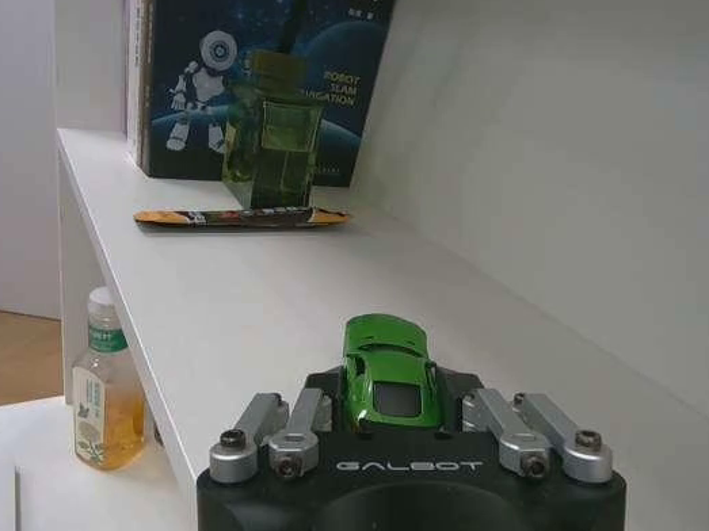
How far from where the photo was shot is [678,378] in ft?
0.866

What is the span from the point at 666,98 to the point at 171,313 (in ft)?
0.881

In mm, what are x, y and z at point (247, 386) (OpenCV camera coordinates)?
(-44, 50, 219)

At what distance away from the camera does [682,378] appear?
0.862ft

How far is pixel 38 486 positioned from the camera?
21.53 inches

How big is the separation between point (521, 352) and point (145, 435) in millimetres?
493

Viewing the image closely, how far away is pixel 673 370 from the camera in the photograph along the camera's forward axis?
0.874 feet

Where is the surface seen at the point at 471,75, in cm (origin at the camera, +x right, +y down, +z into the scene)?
(8.3, -13.6, 37.6)

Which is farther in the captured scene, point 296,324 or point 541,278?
point 541,278

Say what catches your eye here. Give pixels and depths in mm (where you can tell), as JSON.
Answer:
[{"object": "shelf", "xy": [265, 287], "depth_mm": 301}, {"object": "green toy car", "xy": [388, 371]}]

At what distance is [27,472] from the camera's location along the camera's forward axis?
559 millimetres

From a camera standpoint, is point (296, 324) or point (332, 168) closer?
point (296, 324)

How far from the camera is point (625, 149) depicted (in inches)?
11.07

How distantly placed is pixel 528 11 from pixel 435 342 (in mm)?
218

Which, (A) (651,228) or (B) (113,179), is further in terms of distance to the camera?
(B) (113,179)

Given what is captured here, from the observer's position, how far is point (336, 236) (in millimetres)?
395

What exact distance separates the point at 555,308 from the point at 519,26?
182mm

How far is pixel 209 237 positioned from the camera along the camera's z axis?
0.348 m
